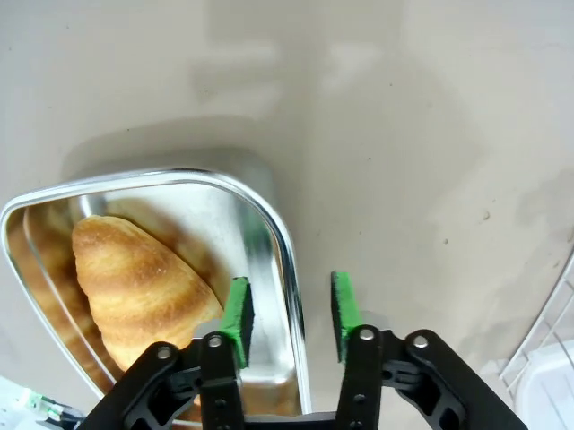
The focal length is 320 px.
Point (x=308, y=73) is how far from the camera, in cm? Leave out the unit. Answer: 12.0
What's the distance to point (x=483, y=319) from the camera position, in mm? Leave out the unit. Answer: 186
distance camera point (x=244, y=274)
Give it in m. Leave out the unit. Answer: 0.167
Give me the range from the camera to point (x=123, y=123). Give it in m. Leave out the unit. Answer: 0.131
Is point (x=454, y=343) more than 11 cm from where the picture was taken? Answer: Yes.
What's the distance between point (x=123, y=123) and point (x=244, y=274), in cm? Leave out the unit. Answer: 9.6
